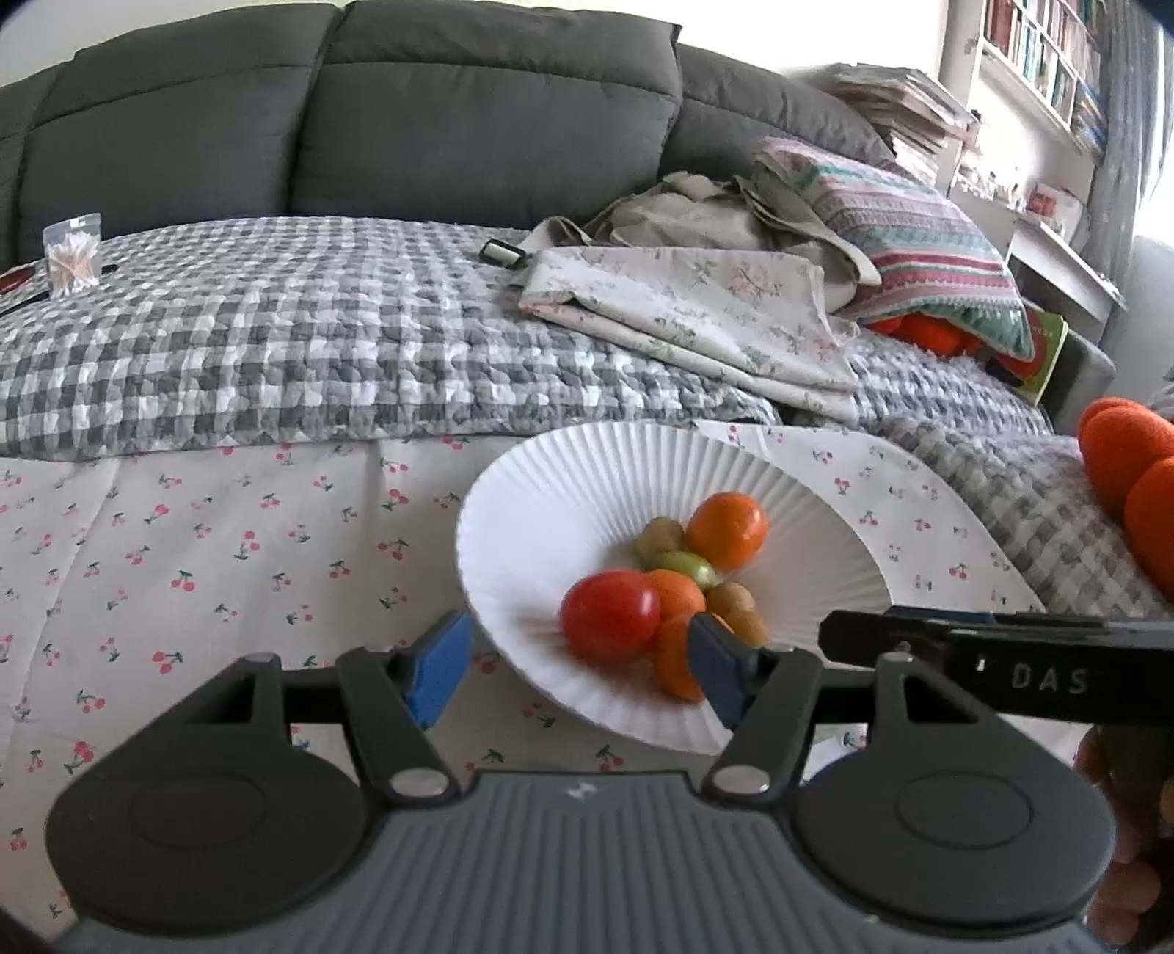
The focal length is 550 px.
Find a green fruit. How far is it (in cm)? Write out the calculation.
Position in the image: (679, 561)
Endpoints: (658, 553), (719, 582)
Span in the image = √((719 − 658)² + (582 − 553)²) = 68 px
Actual span ≈ 3.3 cm
Distance from the camera = focal length × actual span / span in the image = 550 × 3.3 / 68 = 26.7 cm
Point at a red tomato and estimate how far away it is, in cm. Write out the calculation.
Position in the image: (609, 614)
Endpoints: (561, 628), (659, 608)
Span in the image = √((659 − 561)² + (628 − 608)²) = 100 px
Actual span ≈ 4.0 cm
Distance from the camera = focal length × actual span / span in the image = 550 × 4.0 / 100 = 22.0 cm
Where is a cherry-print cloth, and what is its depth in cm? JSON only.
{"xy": [148, 571], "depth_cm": 21.6}
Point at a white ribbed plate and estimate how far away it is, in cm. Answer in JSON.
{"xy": [556, 511], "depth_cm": 27.5}
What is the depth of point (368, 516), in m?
0.277
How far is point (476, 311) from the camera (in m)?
0.392
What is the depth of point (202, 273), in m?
0.381
